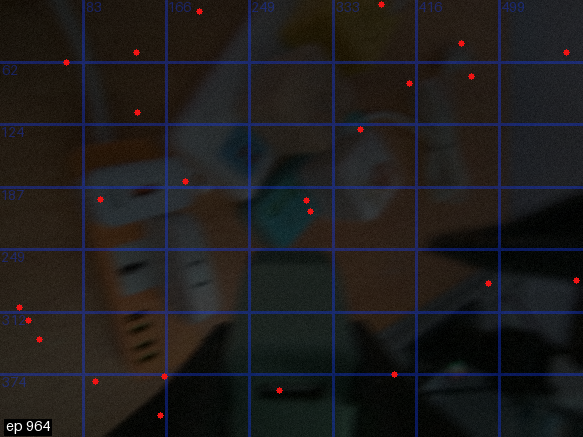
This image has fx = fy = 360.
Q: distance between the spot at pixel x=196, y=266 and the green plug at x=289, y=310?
roughly 0.133 m
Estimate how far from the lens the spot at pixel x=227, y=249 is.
roughly 0.307 m
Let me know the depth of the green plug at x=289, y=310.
roughly 0.074 m
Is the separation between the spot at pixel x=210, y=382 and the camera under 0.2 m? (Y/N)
Y
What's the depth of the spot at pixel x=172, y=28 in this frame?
roughly 0.265 m
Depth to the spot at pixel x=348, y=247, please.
roughly 0.403 m
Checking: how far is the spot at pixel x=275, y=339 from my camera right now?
roughly 0.066 m
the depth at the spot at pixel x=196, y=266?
roughly 0.196 m
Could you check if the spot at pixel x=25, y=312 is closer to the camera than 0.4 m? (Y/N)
Y
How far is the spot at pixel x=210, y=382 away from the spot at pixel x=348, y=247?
roughly 0.345 m
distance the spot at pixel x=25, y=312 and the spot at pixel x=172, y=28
roughly 0.220 m
